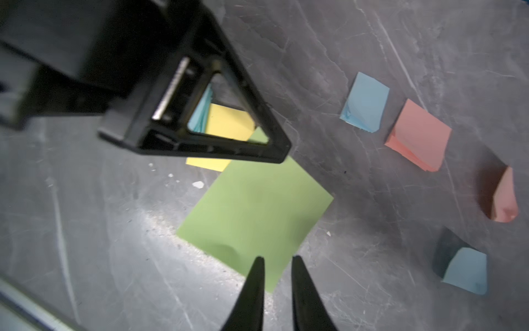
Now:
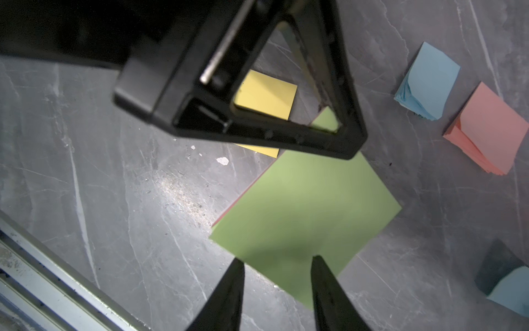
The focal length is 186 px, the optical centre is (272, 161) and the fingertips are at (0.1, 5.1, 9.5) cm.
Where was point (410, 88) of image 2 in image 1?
[349, 108]
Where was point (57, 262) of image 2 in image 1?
[37, 302]
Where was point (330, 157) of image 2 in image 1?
[264, 162]
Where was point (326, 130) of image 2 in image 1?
[259, 143]
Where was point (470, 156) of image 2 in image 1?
[408, 158]
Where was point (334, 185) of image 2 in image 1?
[276, 188]
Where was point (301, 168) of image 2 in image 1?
[246, 176]
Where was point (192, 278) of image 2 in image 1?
[174, 300]
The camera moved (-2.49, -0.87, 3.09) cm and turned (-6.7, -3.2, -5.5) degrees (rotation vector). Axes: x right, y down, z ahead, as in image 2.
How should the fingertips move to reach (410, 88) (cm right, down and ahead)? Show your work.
In image 1: (349, 108)
Lens distortion: small
Without the rotation = (349, 108) rotated by (6.7, 3.2, 5.5) degrees = (371, 91)
Shift in x = 371 − 410 = -39 px
Pixels from centre = 371 − 272 = 99 px
Depth = (focal length × move right − pixels from centre × move ahead) / shift = (186 × (-2.49) − 99 × 3.09) / (-39) = (-463.14 − 305.91) / (-39) = -769.05 / (-39) = 19.7 cm
Right of the camera ≈ 14.6 cm
Down from the camera ≈ -7.1 cm
From the fingertips = (right, down, depth) − fingertips = (14.6, -7.1, 19.7) − (0.1, 5.1, 9.5) = (14.5, -12.2, 10.2) cm
Would the fingertips close on that exact spot? no
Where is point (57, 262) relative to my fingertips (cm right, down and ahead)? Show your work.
In image 1: (37, 302)
Lens distortion: small, but non-square pixels can throw off triangulation
Depth by eye ≈ 20.5 cm
Right of the camera ≈ -23.8 cm
Down from the camera ≈ 10.4 cm
From the fingertips = (right, down, depth) − fingertips = (-23.8, 10.4, 20.5) − (0.1, 5.1, 9.5) = (-23.9, 5.3, 11.0) cm
Would the fingertips close on that exact spot? no
